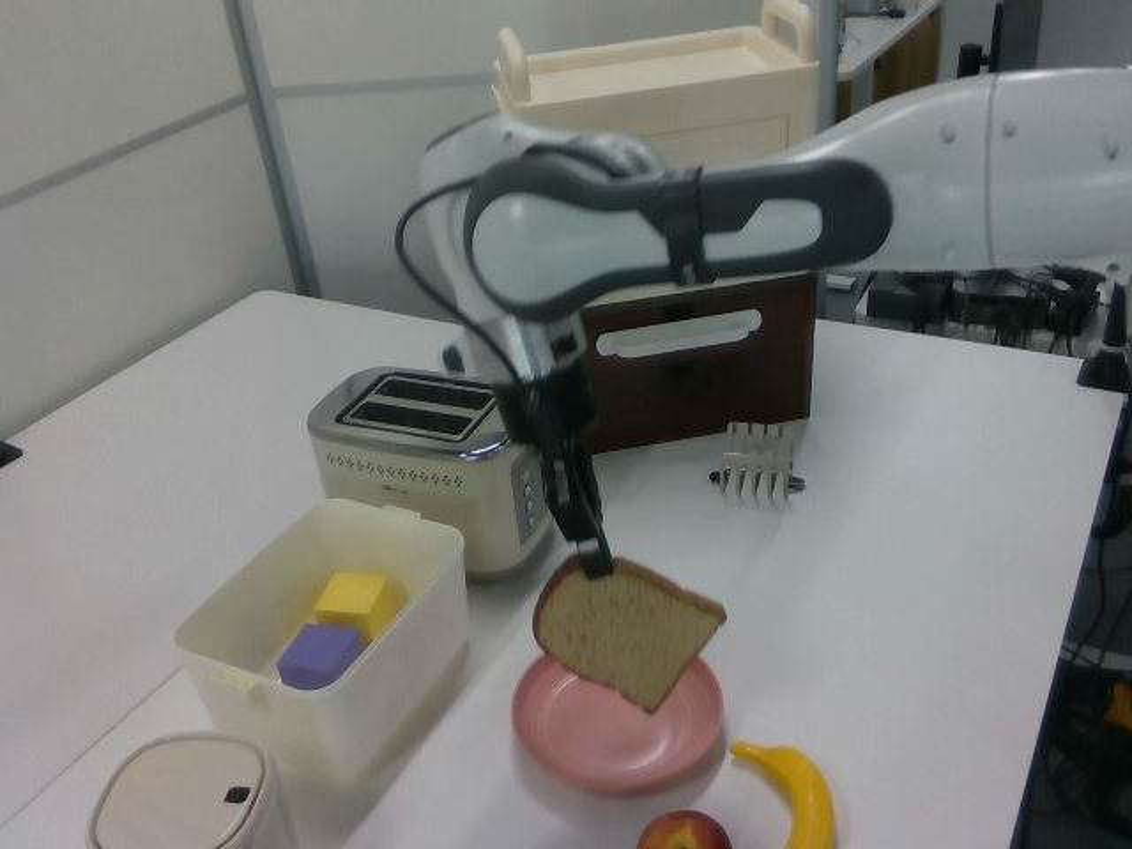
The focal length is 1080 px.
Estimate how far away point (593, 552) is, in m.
0.853
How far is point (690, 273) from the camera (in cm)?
62.9
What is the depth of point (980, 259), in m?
0.617
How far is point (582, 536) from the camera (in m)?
0.830
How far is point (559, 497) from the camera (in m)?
0.795
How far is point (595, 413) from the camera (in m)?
0.822
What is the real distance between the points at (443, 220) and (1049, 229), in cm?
39.4
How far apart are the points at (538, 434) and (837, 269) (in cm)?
27.2
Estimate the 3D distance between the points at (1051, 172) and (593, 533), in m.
0.410
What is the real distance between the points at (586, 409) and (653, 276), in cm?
19.6
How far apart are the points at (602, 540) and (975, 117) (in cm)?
42.1
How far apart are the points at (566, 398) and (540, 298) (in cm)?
15.5
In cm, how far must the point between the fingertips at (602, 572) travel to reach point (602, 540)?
3.4
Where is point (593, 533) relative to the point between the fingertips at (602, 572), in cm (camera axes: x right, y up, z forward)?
-0.8, 3.7, -5.1
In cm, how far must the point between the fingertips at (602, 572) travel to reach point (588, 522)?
7.9
